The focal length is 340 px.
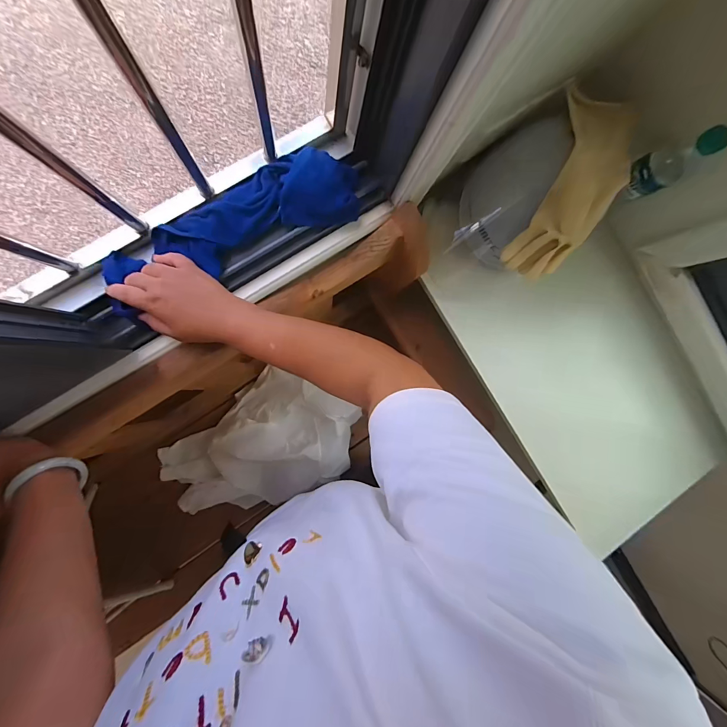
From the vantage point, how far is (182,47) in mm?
1407

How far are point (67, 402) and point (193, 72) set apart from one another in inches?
63.10

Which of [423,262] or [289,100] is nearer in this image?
[423,262]

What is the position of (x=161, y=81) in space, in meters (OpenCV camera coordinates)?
(-0.817, -1.144, 1.381)

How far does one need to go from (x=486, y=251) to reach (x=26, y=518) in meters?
0.716

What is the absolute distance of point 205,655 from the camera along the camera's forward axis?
23.6 cm

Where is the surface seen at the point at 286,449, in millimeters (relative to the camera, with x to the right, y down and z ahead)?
(-187, 207, 826)

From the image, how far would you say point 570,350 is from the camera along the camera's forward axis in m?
0.839

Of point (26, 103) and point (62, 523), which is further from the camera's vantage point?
point (26, 103)

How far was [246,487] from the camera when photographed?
907mm

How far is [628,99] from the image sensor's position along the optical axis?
20.84 inches

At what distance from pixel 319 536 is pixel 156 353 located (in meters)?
0.361

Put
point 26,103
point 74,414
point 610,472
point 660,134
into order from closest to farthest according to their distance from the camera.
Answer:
point 74,414
point 660,134
point 610,472
point 26,103

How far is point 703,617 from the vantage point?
125.4cm

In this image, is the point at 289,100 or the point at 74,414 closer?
the point at 74,414

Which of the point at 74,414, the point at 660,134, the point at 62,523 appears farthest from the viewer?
the point at 660,134

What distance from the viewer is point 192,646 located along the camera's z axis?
24.2 cm

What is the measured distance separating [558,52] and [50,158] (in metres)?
0.729

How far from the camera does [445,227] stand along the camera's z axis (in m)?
0.632

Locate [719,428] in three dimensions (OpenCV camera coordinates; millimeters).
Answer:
(726, 134, 695)

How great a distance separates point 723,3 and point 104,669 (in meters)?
0.966

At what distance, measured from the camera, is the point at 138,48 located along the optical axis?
55.66 inches

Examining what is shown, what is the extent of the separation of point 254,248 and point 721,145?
0.658 metres
